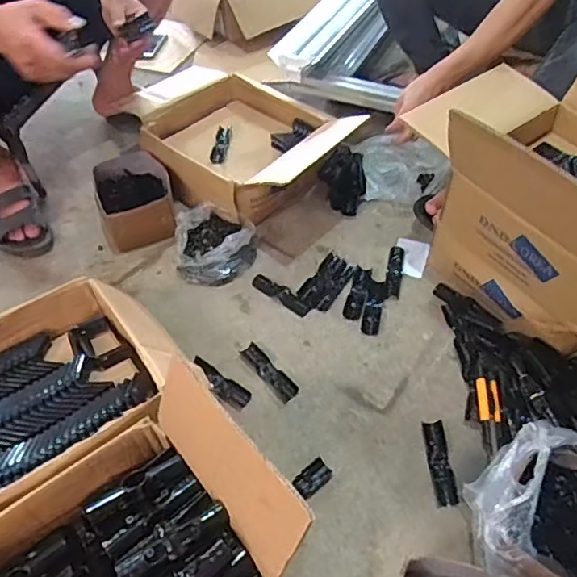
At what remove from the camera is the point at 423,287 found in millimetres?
1058

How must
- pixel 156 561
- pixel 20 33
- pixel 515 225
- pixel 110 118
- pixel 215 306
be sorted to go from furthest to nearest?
pixel 110 118
pixel 215 306
pixel 515 225
pixel 20 33
pixel 156 561

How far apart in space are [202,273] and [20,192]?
474mm

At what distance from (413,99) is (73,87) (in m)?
0.99

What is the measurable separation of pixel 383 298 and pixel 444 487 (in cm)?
36.1

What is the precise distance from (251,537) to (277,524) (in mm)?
61

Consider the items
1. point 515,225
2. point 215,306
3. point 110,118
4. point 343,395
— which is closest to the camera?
point 515,225

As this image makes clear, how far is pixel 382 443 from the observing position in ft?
2.85

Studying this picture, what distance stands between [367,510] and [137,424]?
0.35 metres

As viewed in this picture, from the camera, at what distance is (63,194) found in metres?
1.29

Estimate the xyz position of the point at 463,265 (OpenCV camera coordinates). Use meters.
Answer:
(0.307, -0.041, 0.974)

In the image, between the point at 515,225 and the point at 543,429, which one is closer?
the point at 543,429

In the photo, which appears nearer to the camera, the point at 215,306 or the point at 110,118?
the point at 215,306

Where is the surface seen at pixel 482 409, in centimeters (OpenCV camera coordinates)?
(30.2, 18.9, 86.7)

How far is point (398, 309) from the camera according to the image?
3.388 feet

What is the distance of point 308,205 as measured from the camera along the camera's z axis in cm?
122.4

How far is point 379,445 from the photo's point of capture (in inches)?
34.07

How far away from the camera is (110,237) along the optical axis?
1168 mm

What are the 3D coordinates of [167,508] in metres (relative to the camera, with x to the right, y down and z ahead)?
(-0.149, 0.270, 0.688)

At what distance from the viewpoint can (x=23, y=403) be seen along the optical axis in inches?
34.29

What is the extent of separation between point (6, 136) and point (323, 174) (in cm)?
67.1

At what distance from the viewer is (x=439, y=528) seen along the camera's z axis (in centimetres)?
77.7

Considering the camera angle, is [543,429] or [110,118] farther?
[110,118]
